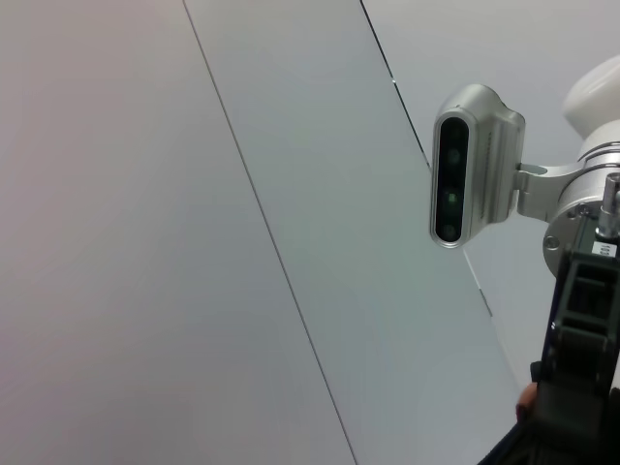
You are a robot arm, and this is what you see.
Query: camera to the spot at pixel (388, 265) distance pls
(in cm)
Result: Looks like 79.9 cm.
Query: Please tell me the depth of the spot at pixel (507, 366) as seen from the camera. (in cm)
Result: About 92.9 cm from the camera.
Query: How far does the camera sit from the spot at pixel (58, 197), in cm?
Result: Around 48.8 cm.
